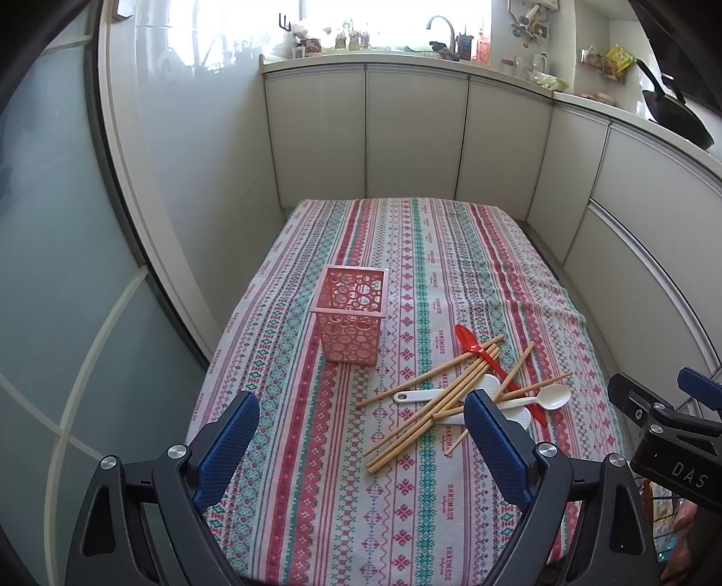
1. Relative to the camera, is the pink perforated basket at column 352, row 327 nearer than the spot at pixel column 212, row 224? (yes/no)
Yes.
2. Relative to the camera, is the spot at pixel column 488, row 245 nearer than the spot at pixel column 410, row 406? (yes/no)
No.
3. Relative to the camera, is the spot at pixel column 463, row 208 nearer than the spot at pixel column 538, row 450? (yes/no)
No.
4. Relative to the camera, is the spot at pixel column 142, row 212 nearer than the spot at pixel column 178, row 202? (yes/no)
Yes.
5. How much is the distance from the pink perforated basket at column 352, row 327 to the spot at pixel column 410, row 406? Tell me briefly.
Roughly 11.7 cm in a straight line.
6. Kindly provide the distance between the spot at pixel column 212, row 224 and the spot at pixel column 178, row 202. Answer in a sentence.
My estimate is 16.3 cm.
